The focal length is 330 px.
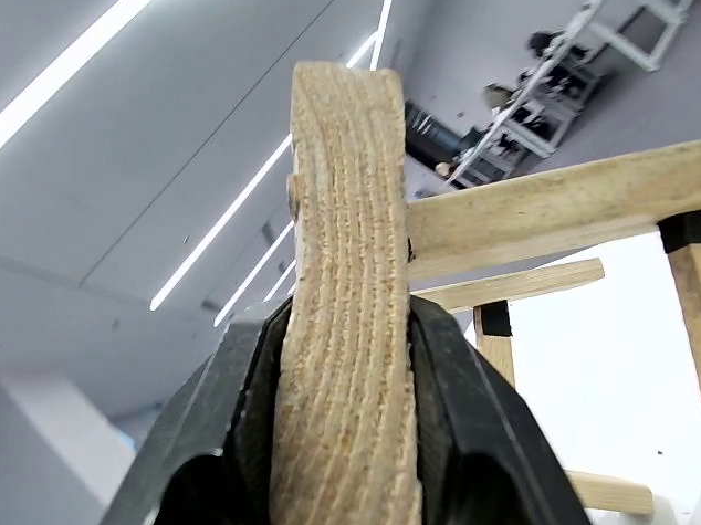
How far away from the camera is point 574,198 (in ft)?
0.333

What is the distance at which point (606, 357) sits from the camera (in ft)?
1.271

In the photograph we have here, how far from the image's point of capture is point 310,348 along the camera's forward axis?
7.0cm

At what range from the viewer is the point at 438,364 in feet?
0.195

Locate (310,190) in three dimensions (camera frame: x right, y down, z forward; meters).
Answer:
(-0.011, -0.019, 0.089)

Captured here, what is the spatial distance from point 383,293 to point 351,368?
1.8 cm

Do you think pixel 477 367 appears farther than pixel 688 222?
No

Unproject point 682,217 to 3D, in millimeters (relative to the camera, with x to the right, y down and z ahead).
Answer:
(104, -14, 107)

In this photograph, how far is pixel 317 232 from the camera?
0.084 m

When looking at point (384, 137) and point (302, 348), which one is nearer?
point (302, 348)

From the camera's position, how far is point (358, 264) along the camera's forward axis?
0.080 m

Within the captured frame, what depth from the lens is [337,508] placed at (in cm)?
5.9

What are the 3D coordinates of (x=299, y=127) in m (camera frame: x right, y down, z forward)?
(-0.014, -0.037, 0.094)

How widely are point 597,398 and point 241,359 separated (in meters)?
0.437

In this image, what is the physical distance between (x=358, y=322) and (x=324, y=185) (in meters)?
0.038

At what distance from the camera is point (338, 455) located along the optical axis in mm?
62

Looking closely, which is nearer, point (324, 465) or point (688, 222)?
point (324, 465)

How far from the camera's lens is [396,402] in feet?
0.215

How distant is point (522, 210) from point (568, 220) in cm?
1.3

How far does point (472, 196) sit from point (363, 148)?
0.117ft

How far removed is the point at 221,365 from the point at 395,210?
54 mm
